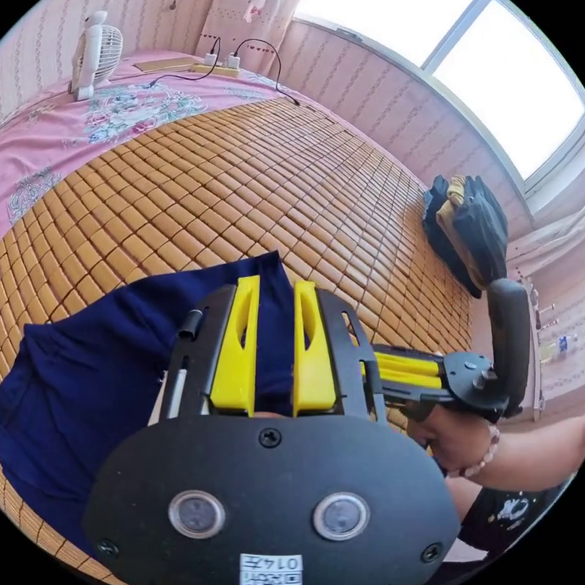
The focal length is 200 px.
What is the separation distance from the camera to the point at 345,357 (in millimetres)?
78

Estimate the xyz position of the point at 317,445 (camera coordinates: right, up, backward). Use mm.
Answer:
(7, -42, -47)

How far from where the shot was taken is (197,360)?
0.232 feet

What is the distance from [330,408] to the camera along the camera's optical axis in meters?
0.064

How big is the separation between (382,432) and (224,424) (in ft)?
0.151

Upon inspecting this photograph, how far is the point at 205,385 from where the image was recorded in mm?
63

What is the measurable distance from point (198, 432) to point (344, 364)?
56mm

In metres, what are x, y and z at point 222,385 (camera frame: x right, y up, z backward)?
(-0.024, -0.033, -0.066)

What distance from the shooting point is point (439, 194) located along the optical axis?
1.473 ft

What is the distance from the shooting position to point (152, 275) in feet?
0.675

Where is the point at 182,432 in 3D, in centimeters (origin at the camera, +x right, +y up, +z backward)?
(-3.0, -4.1, -4.5)

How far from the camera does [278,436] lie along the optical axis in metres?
0.049

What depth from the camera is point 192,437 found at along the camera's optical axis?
45 millimetres

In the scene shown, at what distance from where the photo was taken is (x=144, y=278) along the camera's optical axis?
7.35 inches
